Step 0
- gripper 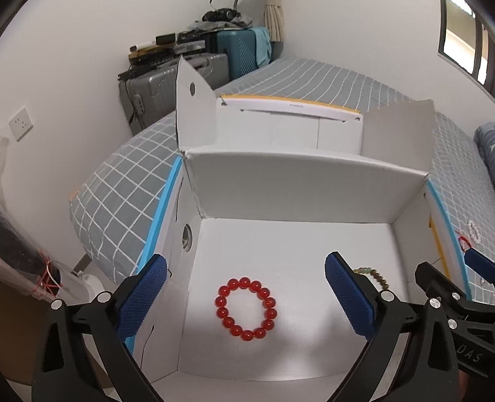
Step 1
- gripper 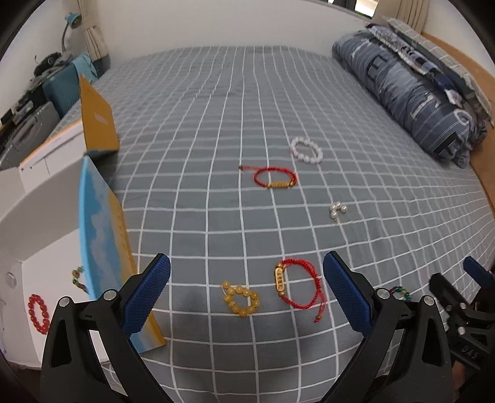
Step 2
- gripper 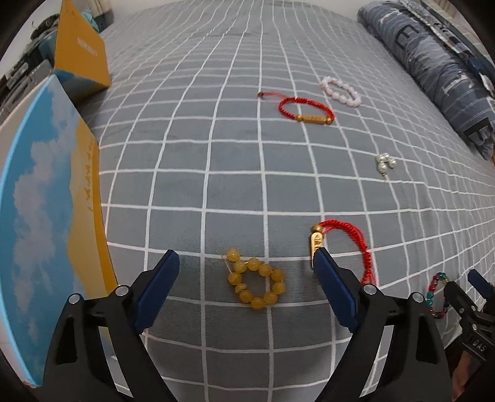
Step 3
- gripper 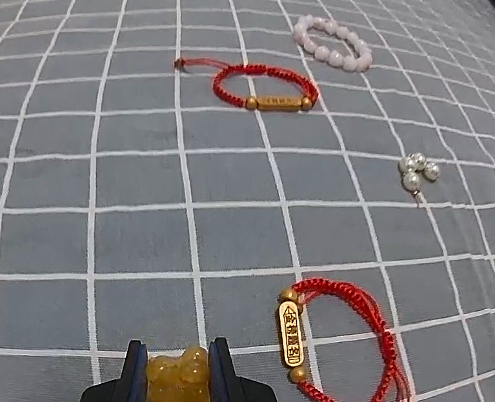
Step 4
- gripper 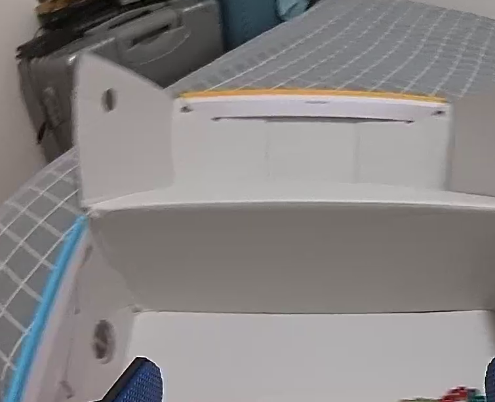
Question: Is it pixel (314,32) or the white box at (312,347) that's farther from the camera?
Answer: Pixel (314,32).

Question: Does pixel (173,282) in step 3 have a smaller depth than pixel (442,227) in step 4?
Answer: Yes.

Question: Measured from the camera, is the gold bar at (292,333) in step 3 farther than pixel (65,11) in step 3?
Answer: No.

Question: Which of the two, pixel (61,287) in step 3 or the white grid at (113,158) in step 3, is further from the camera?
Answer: The white grid at (113,158) in step 3.

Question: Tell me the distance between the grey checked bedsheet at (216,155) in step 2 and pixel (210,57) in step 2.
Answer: Approx. 260 millimeters.

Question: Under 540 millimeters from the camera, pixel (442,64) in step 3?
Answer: Yes.

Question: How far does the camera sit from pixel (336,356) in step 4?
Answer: Approx. 295 millimeters.

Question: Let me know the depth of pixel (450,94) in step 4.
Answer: Approx. 693 millimeters.

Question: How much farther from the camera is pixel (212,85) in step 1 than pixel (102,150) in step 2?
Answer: 407 millimeters.

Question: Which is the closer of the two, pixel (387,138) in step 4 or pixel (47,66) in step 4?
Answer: Pixel (387,138) in step 4.

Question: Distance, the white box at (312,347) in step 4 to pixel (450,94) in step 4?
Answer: Approx. 612 millimeters.

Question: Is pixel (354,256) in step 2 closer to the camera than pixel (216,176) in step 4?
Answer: Yes.

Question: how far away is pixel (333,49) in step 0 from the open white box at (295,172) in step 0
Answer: Approx. 1163 millimeters.

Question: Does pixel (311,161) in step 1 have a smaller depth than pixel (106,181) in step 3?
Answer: No.

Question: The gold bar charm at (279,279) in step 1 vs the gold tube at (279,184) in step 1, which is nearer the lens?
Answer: The gold bar charm.

